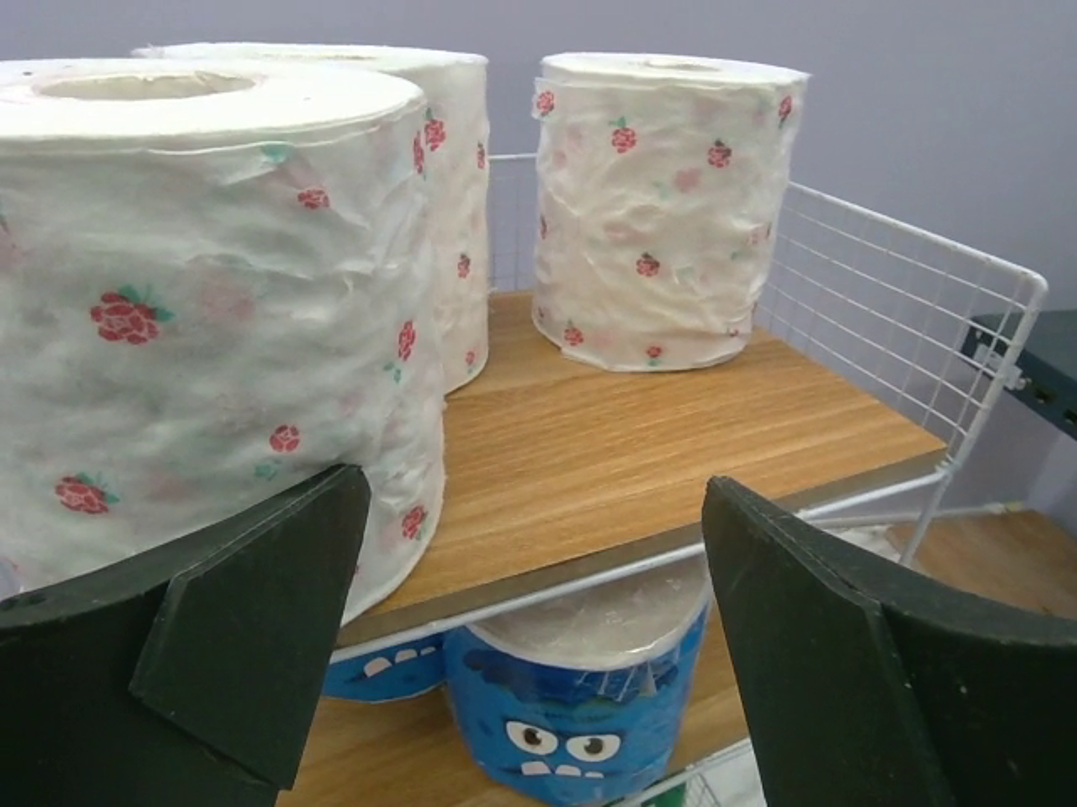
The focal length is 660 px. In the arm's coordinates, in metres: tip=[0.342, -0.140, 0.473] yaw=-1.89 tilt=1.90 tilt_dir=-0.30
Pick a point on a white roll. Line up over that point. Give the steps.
White roll: pixel (663, 150)
Going straight down, the gripper lands at: (508, 613)
Offset right in the picture ~ 0.047 m
Offset up in the picture ~ 0.130 m
Picture right, in the arm's axes = (cos(yaw), sin(yaw)) = (cos(-1.89), sin(-1.89)) = (-0.314, -0.949)
Picture up, in the arm's axes = (-sin(yaw), cos(yaw)) = (0.949, -0.314)
Move = offset right * picture right + offset up * picture up = 0.047 * (-0.314, -0.949) + 0.130 * (0.949, -0.314) = (0.109, -0.085) m
Goal = tip + move = (0.342, -0.140) + (0.109, -0.085) = (0.451, -0.225) m
Length of the move = sqrt(0.109**2 + (-0.085)**2) = 0.138 m
Already lined up (within 0.02 m)? 0.138 >= 0.02, so no
